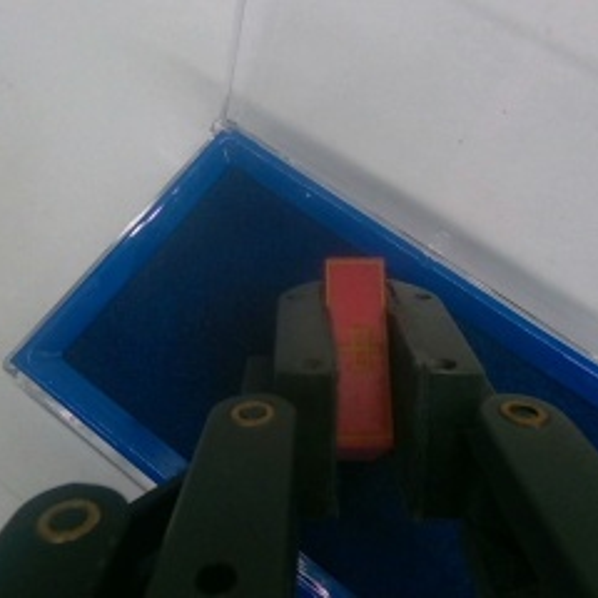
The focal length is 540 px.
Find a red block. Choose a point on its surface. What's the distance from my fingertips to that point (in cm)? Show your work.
Where the fingertips would meet: at (348, 330), depth: about 11.2 cm
Red block: at (355, 277), depth: about 10.4 cm
Ahead = object depth - fingertip depth = 10.4 - 11.2 = -0.8 cm
Right of the fingertips: about 0.1 cm
Down from the fingertips: about -1.0 cm
Total distance = sqrt(ahead^2 + right^2 + down^2) = sqrt((-0.8)^2 + 0.1^2 + (-1.0)^2) = 1.3 cm
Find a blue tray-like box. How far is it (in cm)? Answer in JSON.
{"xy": [133, 357], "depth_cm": 12.9}
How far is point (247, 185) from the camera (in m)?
0.145
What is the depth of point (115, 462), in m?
0.136
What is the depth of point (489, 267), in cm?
15.4
